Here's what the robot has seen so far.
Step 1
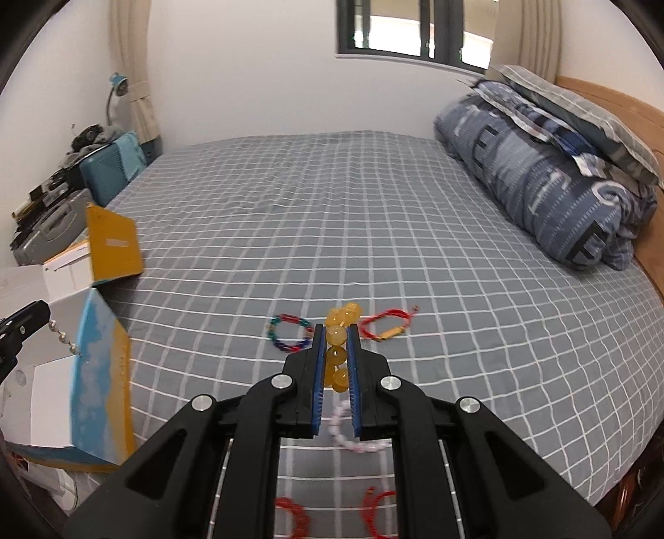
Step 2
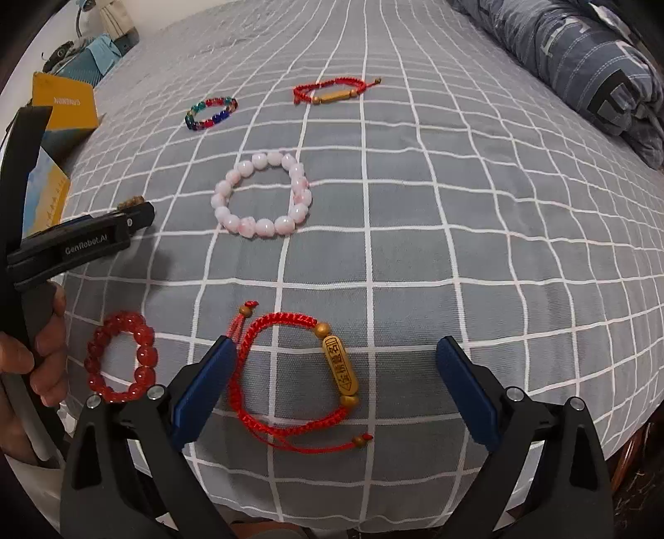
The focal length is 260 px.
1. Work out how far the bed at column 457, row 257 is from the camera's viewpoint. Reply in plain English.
About 0.140 meters from the camera.
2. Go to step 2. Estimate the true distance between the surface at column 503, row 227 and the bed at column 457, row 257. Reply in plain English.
approx 0.050 meters
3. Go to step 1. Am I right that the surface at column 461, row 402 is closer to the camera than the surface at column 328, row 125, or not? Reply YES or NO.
YES.
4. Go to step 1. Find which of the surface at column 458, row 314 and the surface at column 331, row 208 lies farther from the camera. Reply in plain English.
The surface at column 331, row 208, I'd say.
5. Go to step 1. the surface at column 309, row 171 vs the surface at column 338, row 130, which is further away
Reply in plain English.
The surface at column 338, row 130 is further away.
